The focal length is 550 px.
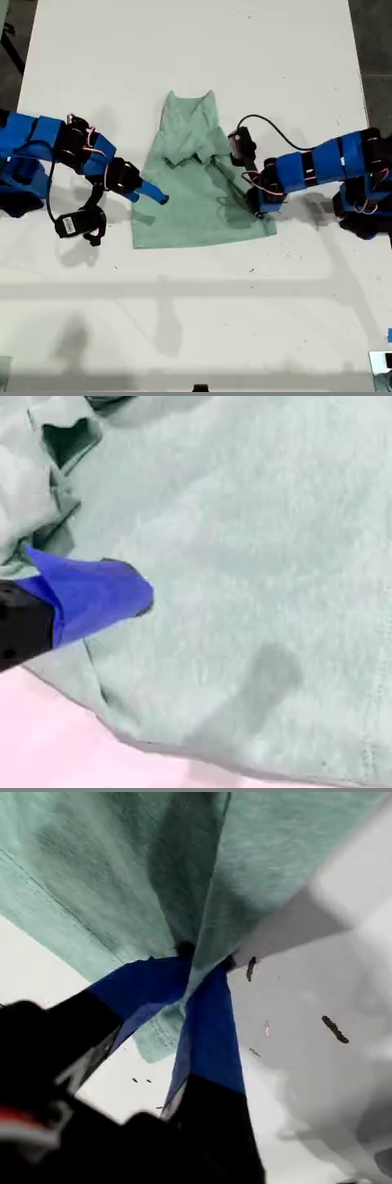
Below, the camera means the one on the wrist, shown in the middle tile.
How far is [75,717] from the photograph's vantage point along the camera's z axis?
180mm

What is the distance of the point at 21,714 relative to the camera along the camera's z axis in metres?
0.189

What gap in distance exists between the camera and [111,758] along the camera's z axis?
0.550ft

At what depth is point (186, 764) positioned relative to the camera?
15.5 cm

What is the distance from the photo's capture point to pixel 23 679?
7.70 inches

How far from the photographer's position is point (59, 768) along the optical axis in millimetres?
174

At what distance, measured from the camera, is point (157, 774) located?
159mm
